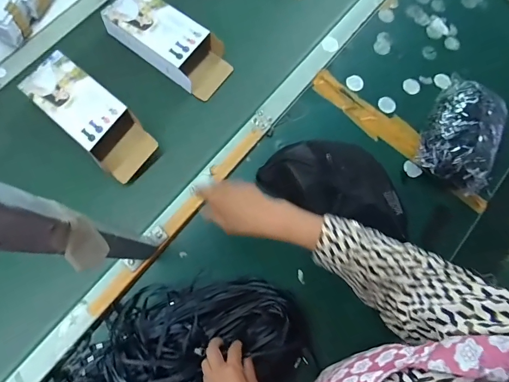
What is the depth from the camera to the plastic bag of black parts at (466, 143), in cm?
62.4
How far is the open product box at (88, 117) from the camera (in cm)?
60.7
